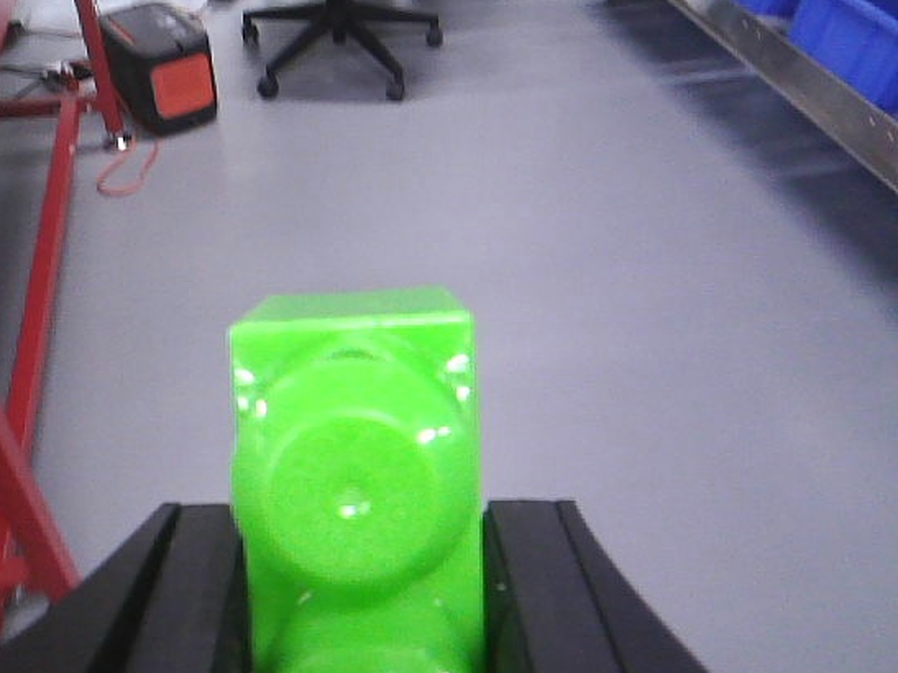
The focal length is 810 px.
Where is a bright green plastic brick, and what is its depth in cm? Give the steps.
Pixel: (357, 455)
Edge pixels: (241, 526), (479, 520)
Apparent span = sqrt((479 - 241)^2 + (526 - 520)^2) = 238 px
True span: about 3.0 cm
Depth = focal length * true span / apparent span = 810 * 3.0 / 238 = 10.2 cm
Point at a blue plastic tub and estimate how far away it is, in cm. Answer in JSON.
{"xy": [844, 25], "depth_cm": 167.8}
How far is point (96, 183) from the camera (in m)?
2.054
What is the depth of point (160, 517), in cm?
11.4
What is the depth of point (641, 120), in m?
2.263
